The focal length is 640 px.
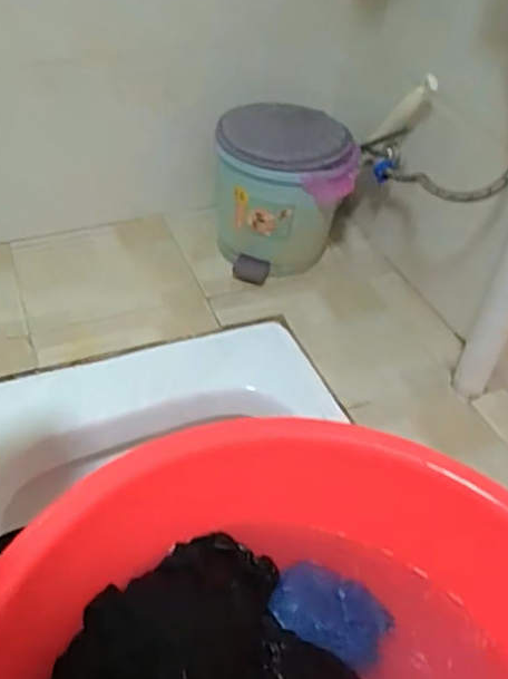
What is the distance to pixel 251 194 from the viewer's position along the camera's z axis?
1054mm

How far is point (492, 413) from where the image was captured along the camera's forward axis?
1004mm

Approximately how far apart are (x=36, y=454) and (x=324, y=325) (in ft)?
1.654

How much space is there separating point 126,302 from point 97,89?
368mm

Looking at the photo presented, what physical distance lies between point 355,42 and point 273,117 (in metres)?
0.219

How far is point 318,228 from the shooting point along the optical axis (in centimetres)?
106.5

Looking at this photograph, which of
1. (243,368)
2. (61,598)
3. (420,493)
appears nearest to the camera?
(61,598)

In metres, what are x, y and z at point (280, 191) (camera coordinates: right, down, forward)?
(0.040, -0.240, 1.026)

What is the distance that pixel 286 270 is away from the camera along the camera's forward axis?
1.157 meters

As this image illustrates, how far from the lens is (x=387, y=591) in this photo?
719 mm

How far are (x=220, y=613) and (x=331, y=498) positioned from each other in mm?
163

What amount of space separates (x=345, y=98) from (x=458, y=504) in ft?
2.448

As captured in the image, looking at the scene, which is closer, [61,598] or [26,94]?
[61,598]

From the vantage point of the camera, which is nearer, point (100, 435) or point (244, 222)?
point (100, 435)

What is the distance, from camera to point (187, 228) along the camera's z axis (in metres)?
1.221

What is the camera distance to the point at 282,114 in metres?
1.111

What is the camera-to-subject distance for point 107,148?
44.58 inches

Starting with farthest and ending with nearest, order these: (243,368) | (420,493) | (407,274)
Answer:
1. (407,274)
2. (243,368)
3. (420,493)

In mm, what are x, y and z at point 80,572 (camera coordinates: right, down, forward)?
(-166, 219, 614)

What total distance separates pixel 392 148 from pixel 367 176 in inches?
3.80

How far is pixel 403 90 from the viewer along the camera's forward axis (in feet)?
3.385

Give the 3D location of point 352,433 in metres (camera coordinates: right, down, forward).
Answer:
(0.101, 0.096, 0.690)

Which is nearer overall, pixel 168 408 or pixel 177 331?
pixel 168 408
